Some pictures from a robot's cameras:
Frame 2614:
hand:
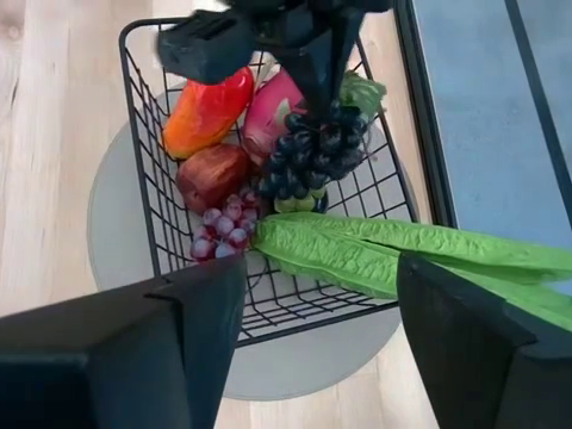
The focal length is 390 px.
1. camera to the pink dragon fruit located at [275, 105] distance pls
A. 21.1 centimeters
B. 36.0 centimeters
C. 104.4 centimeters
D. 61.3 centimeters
B
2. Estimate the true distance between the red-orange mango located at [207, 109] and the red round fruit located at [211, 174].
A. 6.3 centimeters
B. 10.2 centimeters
A
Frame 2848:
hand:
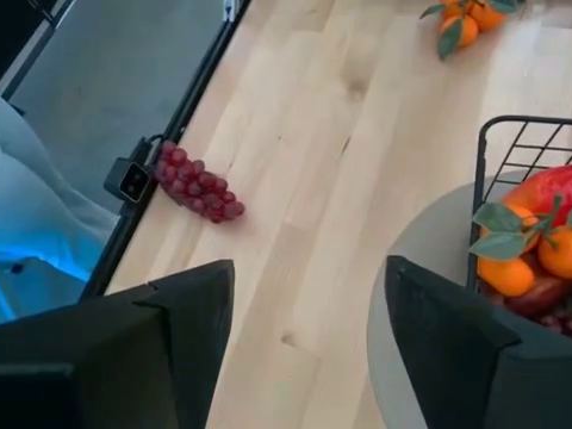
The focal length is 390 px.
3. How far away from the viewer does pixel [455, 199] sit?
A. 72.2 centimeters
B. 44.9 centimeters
B
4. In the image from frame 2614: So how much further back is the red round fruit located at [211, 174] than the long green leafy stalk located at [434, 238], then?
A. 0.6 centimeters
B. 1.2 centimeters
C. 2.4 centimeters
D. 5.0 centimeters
D
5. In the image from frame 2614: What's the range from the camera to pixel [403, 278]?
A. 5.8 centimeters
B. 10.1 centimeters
B
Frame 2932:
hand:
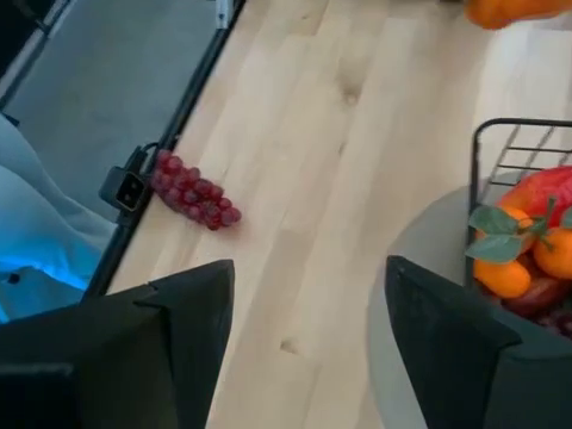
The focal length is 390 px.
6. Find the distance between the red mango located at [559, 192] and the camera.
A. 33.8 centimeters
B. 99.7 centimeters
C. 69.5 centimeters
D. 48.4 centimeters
A
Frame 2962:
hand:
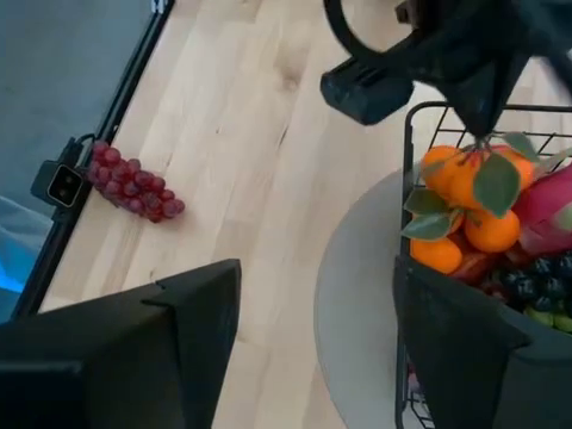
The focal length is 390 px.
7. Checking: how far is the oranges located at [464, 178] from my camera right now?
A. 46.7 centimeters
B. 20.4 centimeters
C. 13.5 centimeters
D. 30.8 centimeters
D
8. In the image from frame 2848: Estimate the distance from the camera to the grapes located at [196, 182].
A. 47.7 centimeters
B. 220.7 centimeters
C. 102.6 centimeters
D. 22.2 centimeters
A
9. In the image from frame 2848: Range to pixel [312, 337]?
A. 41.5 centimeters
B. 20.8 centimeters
A
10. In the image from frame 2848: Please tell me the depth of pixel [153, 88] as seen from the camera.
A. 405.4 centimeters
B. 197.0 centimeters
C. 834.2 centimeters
B
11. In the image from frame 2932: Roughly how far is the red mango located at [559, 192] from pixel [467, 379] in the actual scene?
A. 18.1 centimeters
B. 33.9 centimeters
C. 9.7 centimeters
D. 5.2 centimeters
B
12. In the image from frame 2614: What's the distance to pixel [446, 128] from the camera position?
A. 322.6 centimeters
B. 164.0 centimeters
B
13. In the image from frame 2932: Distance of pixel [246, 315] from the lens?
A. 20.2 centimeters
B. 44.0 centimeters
B
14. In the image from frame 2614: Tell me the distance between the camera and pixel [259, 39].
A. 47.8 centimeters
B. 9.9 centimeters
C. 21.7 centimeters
C
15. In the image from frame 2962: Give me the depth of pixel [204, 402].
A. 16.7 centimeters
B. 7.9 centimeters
B
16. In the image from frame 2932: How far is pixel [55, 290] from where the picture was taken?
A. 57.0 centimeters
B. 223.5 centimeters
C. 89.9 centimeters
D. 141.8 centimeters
D
